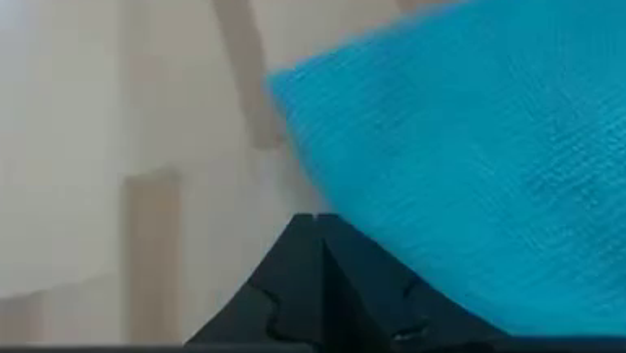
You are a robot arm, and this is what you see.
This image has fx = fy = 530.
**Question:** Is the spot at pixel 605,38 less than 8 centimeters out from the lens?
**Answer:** no

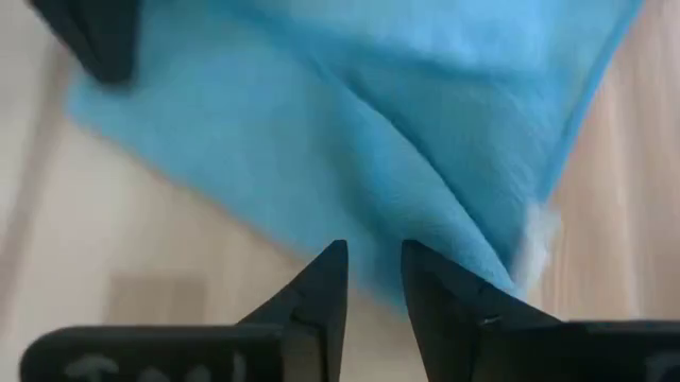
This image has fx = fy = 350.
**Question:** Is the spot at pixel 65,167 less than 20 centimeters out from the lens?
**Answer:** yes

